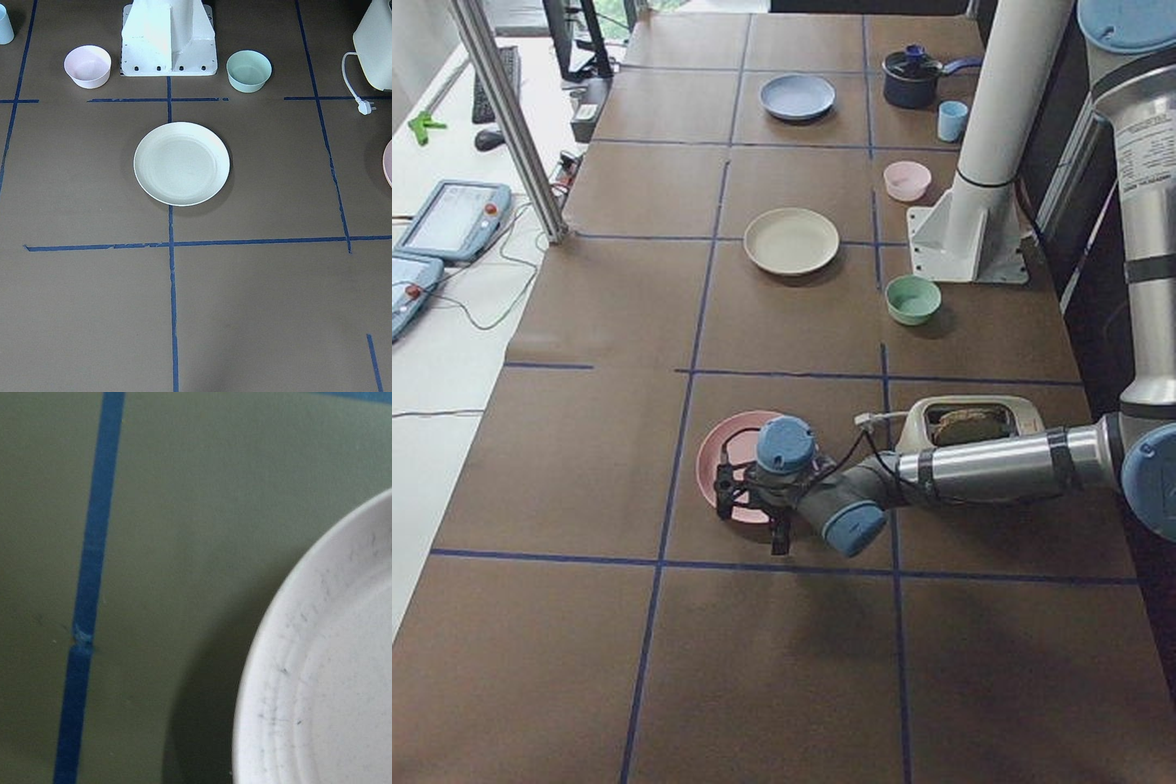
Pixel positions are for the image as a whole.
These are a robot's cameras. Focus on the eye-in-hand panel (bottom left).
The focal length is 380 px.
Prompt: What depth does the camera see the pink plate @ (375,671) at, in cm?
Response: It's 16.4 centimetres away.

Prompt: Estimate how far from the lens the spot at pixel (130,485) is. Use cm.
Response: 17.8 centimetres.

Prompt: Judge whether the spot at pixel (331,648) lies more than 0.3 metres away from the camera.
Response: No

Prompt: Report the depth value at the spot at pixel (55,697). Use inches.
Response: Maybe 6.7 inches.

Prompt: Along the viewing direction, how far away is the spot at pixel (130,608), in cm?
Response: I'd estimate 17.4 centimetres.

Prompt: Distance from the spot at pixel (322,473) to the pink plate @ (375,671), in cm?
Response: The distance is about 9.5 centimetres.

